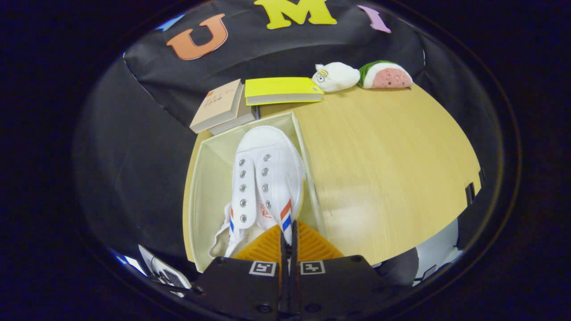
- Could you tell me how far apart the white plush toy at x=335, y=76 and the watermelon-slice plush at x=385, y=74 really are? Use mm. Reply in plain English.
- The 3D distance between the white plush toy at x=335, y=76 and the watermelon-slice plush at x=385, y=74 comes to 223 millimeters.
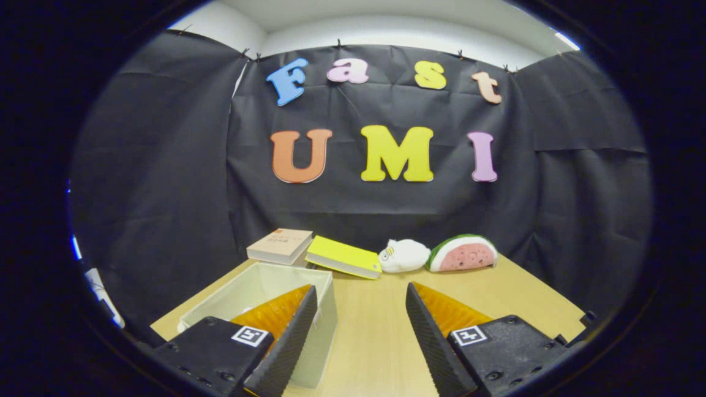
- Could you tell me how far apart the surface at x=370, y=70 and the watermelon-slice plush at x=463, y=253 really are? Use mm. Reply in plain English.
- The 3D distance between the surface at x=370, y=70 and the watermelon-slice plush at x=463, y=253 comes to 1133 millimeters.
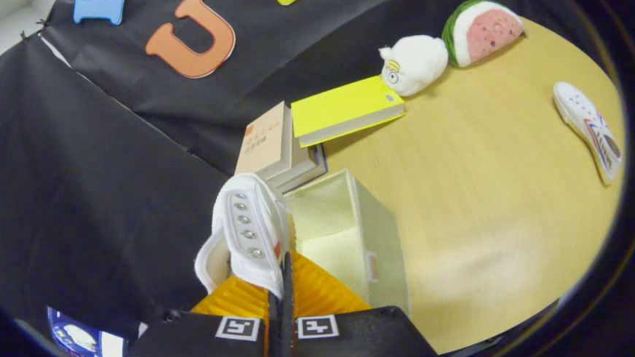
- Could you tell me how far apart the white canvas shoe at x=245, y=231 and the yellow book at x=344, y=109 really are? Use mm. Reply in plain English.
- The 3D distance between the white canvas shoe at x=245, y=231 and the yellow book at x=344, y=109 comes to 479 millimeters.
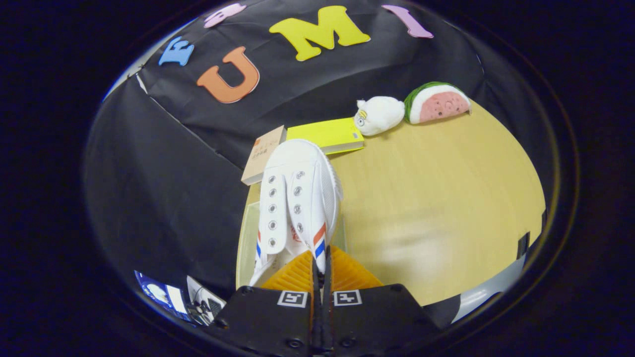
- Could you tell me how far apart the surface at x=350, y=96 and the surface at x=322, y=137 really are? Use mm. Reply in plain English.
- The 3D distance between the surface at x=350, y=96 and the surface at x=322, y=137 comes to 331 millimeters.
